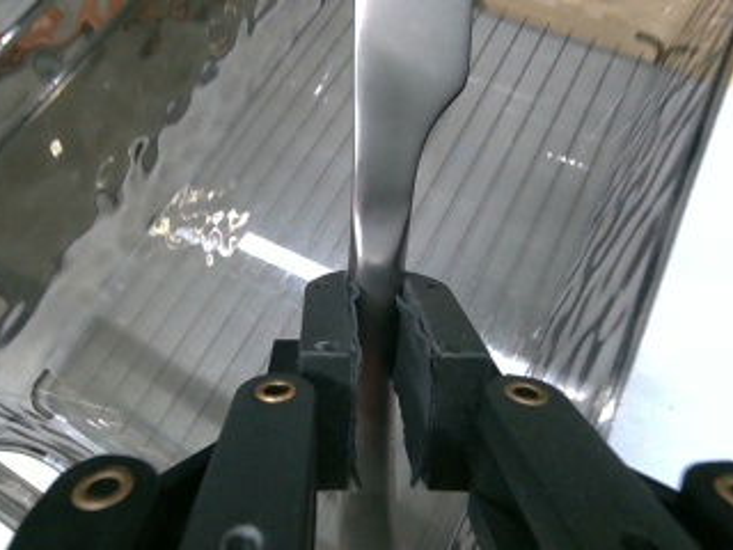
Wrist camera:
> Say which is nearer to the lens: the point at [216, 354] or the point at [335, 92].
The point at [216, 354].
> Range to the point at [711, 49]? Answer in cm.
~14.7 centimeters.
> How much distance separates the camera from the point at [651, 461]? Answer in cm.
~16.3 centimeters.
> Depth estimate for the point at [463, 161], please. Answer in cm.
~20.5 centimeters.
> How far does the point at [294, 386] lie from the point of view of this shot? Answer in cm.
~6.9 centimeters.
